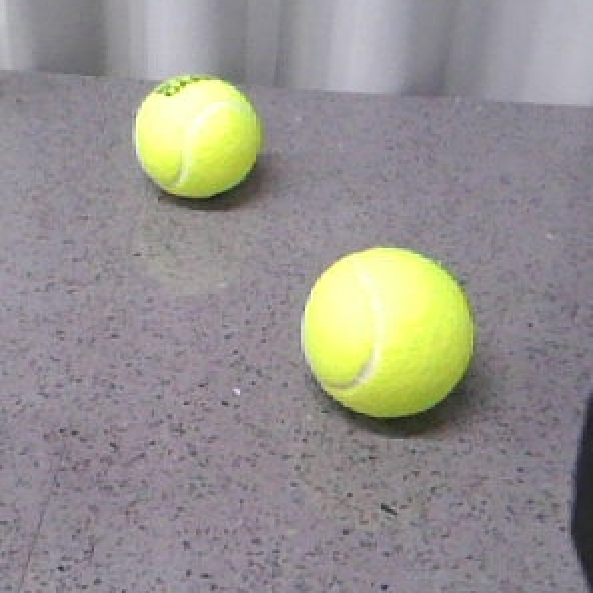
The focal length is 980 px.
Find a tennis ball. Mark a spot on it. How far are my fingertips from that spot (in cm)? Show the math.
Where the fingertips would meet: at (243, 477), depth ≈ 11.7 cm
Tennis ball: at (387, 325), depth ≈ 36.9 cm
Ahead = object depth − fingertip depth = 36.9 − 11.7 = 25.2 cm
Right of the fingertips ≈ 6.0 cm
Down from the fingertips ≈ 1.2 cm
Distance = √(ahead² + right² + down²) = √(25.2² + 6.0² + 1.2²) = 25.9 cm
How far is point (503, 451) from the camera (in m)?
0.388
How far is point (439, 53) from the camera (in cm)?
68.6
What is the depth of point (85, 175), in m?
0.559
